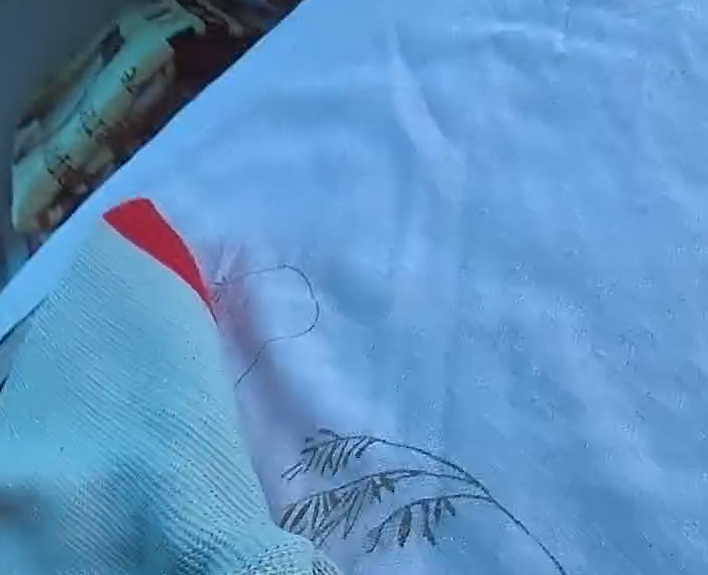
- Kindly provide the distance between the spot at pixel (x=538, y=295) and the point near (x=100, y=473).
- approximately 4.6 inches
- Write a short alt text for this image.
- A ribbed pale fabric item with a red tip on a light sheet decorated with a leafy sprig.
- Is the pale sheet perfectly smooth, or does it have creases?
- Lightly creased
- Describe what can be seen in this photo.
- A pale sheet that looks bluish in the light fills most of the view, with a dark leafy sprig design near the bottom. On the left is a ribbed, pale blue-green fabric item with a bright red piece at its tip, and a thin dark curved line runs beside it. A patterned, multicoloured item is in the top left corner, beyond the edge of the sheet.
